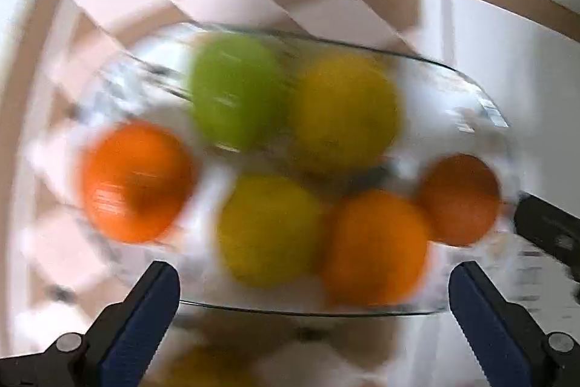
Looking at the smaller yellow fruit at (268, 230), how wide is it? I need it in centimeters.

5.2

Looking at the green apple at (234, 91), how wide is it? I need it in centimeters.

5.3

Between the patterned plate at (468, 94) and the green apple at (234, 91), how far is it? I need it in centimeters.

15.3

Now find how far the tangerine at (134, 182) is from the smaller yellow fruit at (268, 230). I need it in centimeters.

6.6

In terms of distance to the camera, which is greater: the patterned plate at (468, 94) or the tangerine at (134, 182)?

patterned plate

